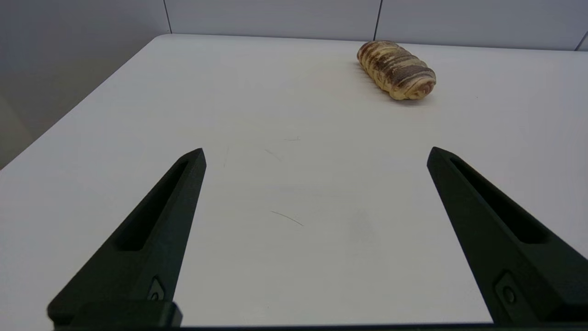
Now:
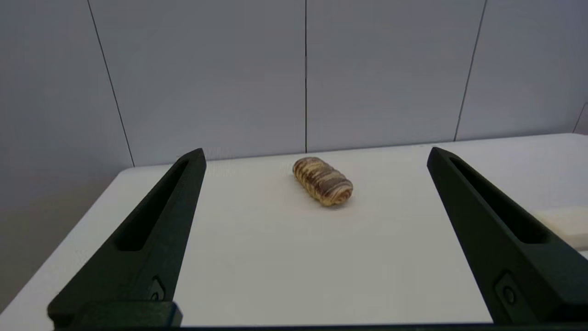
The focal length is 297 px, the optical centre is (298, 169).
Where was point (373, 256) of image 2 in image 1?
hidden
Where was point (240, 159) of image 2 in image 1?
[293, 39]
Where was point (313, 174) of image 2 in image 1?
[386, 59]
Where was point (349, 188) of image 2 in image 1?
[431, 80]
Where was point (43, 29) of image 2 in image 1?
out of view
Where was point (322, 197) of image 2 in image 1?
[394, 88]
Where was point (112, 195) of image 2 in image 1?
[145, 59]
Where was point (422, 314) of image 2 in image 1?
hidden
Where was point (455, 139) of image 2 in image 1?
[577, 48]
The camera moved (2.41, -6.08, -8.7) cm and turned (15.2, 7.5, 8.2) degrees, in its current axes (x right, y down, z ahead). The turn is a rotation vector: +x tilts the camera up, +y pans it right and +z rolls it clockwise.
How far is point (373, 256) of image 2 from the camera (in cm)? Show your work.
Same point in image 1: hidden, so can't triangulate
Estimated depth: about 40.7 cm
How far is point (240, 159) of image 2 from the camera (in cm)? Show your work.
Same point in image 1: (293, 39)
Lens distortion: small
Without the rotation = (293, 39) rotated by (-15.2, -7.5, -8.2) degrees = (243, 128)
Parallax in y = 128 - 159 = -31 px
Pixels from centre = 128 - 169 = -41 px
Depth = (focal length * move down - pixels from centre * move ahead) / parallax = (297 * (-6.08) - (-41) * (-8.7)) / (-31) = (-1805.76 - 356.7) / (-31) = -2162.46 / (-31) = 69.8 cm
